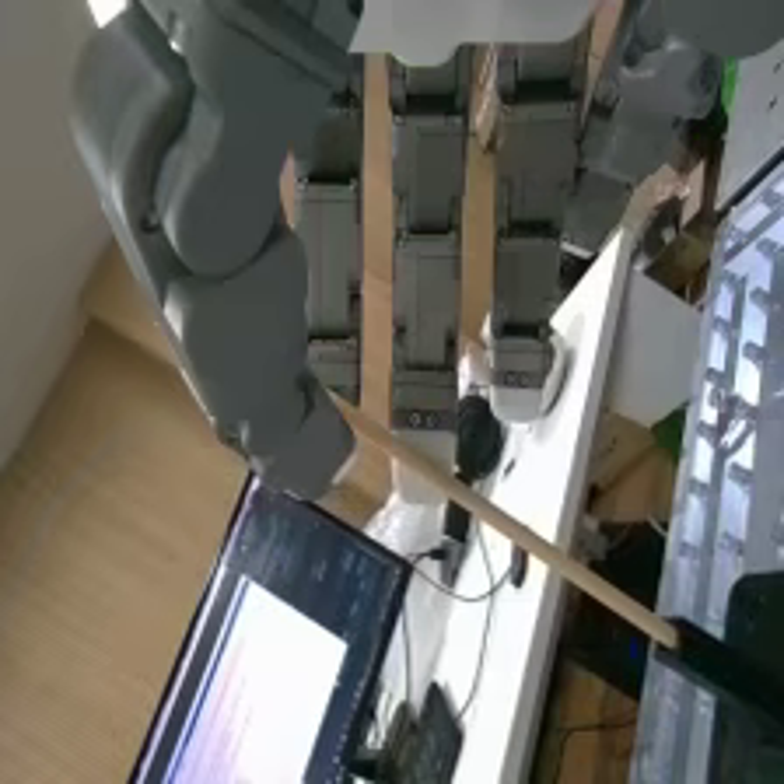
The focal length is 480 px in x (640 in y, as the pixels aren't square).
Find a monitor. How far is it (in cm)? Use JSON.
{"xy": [274, 680], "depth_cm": 80.1}
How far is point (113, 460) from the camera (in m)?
2.381
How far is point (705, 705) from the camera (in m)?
0.199
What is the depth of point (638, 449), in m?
1.780
